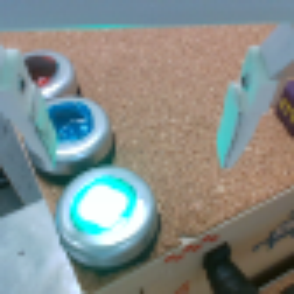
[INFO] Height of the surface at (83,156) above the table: 3.3 cm
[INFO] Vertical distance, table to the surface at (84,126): 4.1 cm
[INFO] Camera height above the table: 25.2 cm
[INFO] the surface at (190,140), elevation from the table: 0.0 cm
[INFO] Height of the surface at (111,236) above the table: 3.8 cm
